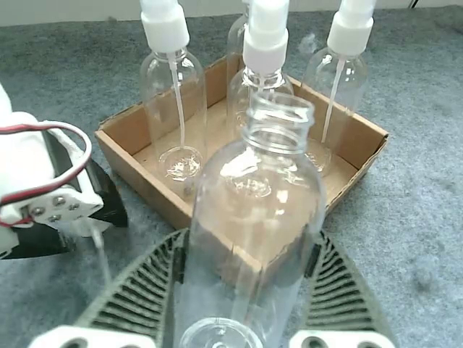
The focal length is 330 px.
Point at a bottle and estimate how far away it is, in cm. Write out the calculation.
Position in the image: (172, 81)
Endpoints: (142, 100), (205, 100)
Span in pixels = 205 - 142 = 63 px
True span ≈ 3.9 cm
Depth = focal length · true span / span in pixels = 330 · 3.9 / 63 = 20.4 cm
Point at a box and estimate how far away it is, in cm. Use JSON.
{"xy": [123, 135], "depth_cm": 25.0}
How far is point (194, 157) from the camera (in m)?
0.239
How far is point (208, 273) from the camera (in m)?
0.107
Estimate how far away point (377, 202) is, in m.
0.257
